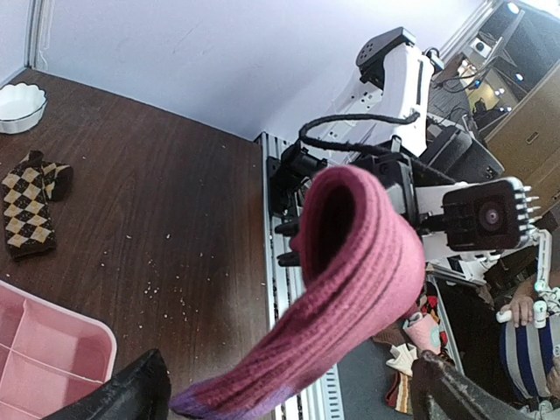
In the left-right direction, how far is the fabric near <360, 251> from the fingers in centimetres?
Best guess: 1.5 cm to the right.

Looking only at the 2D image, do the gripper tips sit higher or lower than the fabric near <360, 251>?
In the 2D image, the gripper tips appear lower than the fabric near <360, 251>.

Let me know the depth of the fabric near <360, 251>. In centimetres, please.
Depth: 6.5 cm.

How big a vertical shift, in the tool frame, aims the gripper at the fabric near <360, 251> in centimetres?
5.3 cm up relative to the gripper axis.

